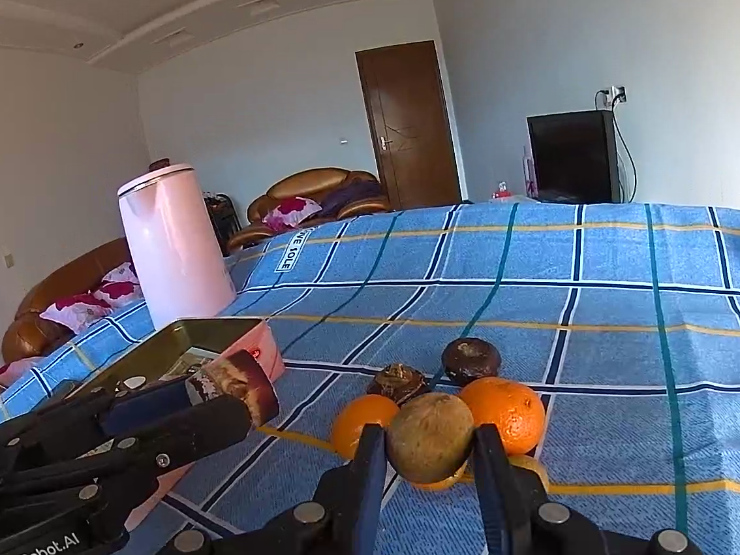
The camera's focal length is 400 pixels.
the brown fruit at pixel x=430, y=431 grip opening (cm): 2.4
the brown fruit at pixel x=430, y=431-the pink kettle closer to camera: brown fruit
